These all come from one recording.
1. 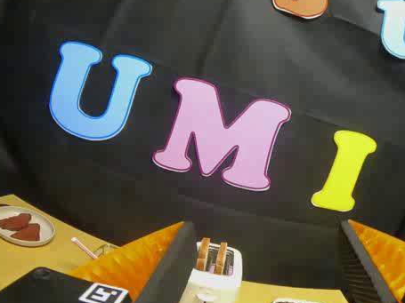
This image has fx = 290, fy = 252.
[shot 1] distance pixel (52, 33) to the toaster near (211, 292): 97.0 centimetres
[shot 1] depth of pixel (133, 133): 83.4 centimetres
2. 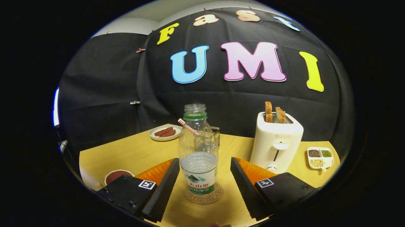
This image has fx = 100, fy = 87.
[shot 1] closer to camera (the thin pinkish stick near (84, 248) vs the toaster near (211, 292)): The toaster
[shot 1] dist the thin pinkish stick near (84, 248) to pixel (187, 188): 36.5 centimetres
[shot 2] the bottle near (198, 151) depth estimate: 12.1 centimetres
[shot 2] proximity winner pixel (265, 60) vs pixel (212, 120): Pixel (265, 60)
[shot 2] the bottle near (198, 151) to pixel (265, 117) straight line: 25.1 centimetres
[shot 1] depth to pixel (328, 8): 76.3 centimetres
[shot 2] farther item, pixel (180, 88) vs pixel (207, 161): Pixel (180, 88)
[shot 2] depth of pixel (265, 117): 27.8 centimetres
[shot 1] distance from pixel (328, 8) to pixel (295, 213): 75.7 centimetres
